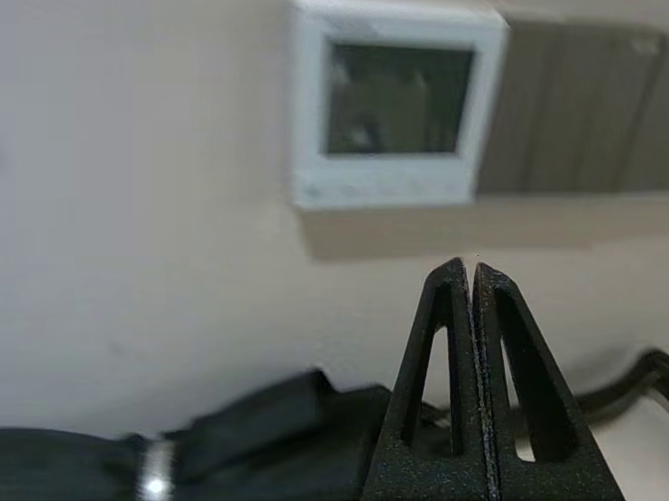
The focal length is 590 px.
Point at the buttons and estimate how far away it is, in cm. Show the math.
Pixel: (384, 188)
Edge pixels: (296, 192), (470, 187)
Size in pixels = √((470 − 296)² + (192 − 187)²) = 174 px
Actual size ≈ 8.2 cm
Depth = focal length × actual size ÷ size in pixels = 590 × 8.2 ÷ 174 = 27.8 cm
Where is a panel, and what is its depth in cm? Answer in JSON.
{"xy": [394, 97], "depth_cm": 24.4}
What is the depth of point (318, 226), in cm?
29.1
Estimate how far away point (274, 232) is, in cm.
28.5
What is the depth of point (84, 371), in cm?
29.9
